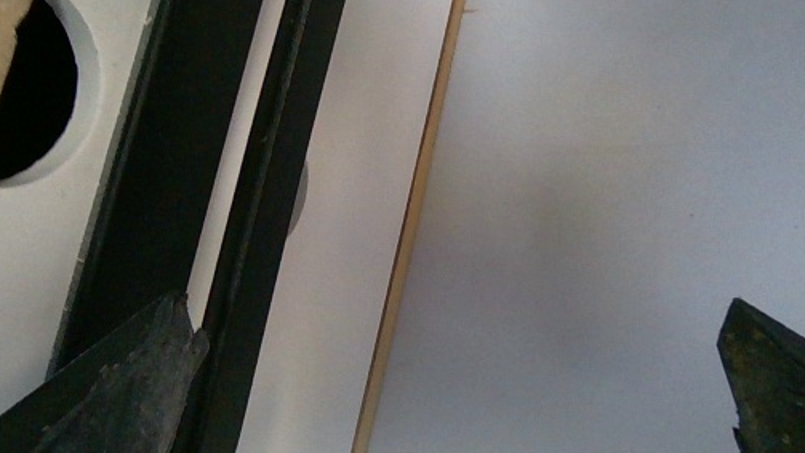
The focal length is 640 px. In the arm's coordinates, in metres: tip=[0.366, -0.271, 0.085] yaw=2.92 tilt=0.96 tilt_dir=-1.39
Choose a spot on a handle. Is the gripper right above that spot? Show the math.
Handle: pixel (260, 127)
Where the gripper would land: (622, 377)
Offset right in the image ≈ -0.040 m
Offset up in the image ≈ 0.039 m
Image right, in the arm's axes = (cos(yaw), sin(yaw)) = (cos(2.92), sin(2.92)) = (-0.976, 0.220)
Image up, in the arm's axes = (-sin(yaw), cos(yaw)) = (-0.220, -0.976)
Move = offset right × image right + offset up × image up = -0.040 × (-0.976, 0.220) + 0.039 × (-0.220, -0.976) = (0.030, -0.047) m
Goal = tip + move = (0.366, -0.271) + (0.030, -0.047) = (0.396, -0.318) m
Distance to move = √(0.030² + (-0.047)²) = 0.056 m
Lined up (within 0.02 m)? 0.056 ≥ 0.02, so no
